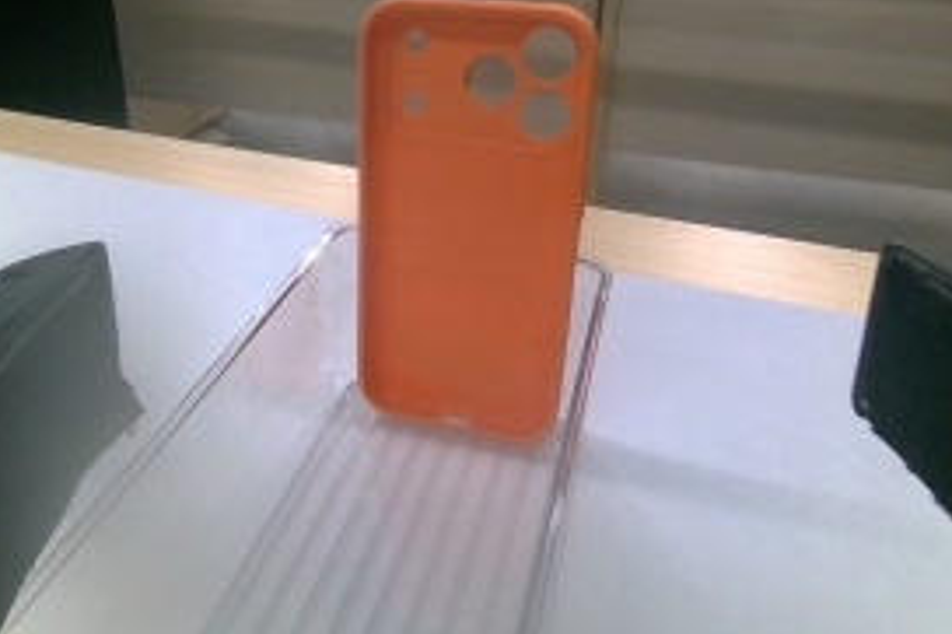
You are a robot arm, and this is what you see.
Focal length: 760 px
The orange case at (470, 180) is roughly 7 cm across.
The camera is separated from the tray at (306, 516) by 25 cm.
The tray at (306, 516) and the orange case at (470, 180) are 12 cm apart.
